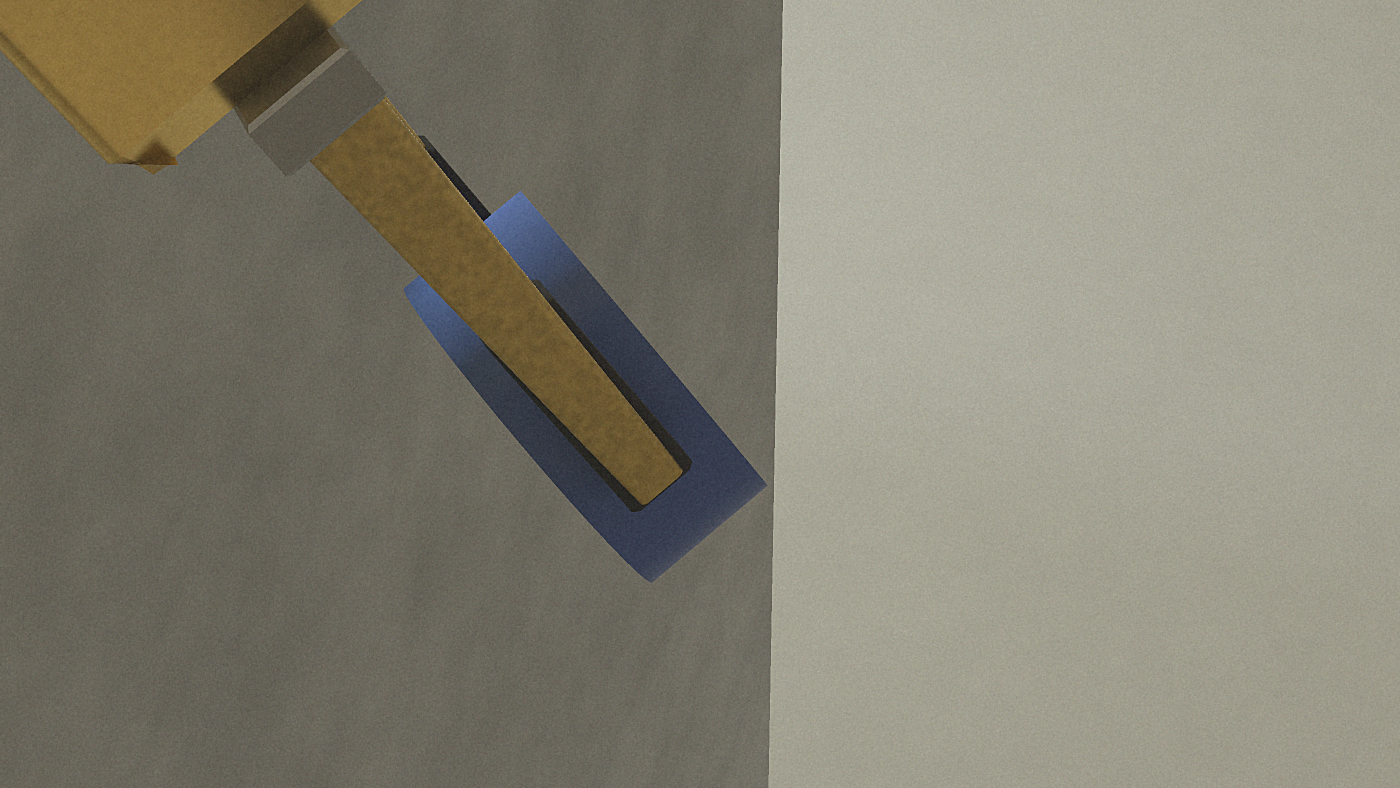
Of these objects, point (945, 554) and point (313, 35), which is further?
point (945, 554)

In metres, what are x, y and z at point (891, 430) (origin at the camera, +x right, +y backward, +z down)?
(0.141, -1.712, 0.027)

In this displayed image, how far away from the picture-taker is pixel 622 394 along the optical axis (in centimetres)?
26.0

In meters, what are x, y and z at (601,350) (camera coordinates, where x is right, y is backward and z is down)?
(-0.011, -0.270, -0.005)

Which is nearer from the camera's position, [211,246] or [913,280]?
[211,246]

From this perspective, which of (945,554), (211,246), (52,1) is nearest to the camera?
(52,1)

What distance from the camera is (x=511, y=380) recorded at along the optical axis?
10.64 inches

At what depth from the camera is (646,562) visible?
0.927ft

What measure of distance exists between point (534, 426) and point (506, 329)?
2.7 centimetres

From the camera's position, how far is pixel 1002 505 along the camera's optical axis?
165.3cm

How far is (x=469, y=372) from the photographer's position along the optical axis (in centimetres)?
27.2

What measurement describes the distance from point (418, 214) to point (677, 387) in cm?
4.8

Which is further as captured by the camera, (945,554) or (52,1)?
(945,554)

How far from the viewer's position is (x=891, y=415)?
172.5cm

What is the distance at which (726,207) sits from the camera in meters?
0.871

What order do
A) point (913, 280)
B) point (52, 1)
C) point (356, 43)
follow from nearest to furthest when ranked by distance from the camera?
point (52, 1)
point (356, 43)
point (913, 280)

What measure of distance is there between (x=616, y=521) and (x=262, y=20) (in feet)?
0.309

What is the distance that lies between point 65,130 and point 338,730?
0.814 feet

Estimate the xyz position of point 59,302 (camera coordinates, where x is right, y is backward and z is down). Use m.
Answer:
(-0.130, -0.471, -0.019)

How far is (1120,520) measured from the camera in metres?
1.640

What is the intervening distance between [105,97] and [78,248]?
0.942 ft

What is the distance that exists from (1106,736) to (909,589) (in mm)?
176

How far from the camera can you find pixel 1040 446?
169.8 centimetres
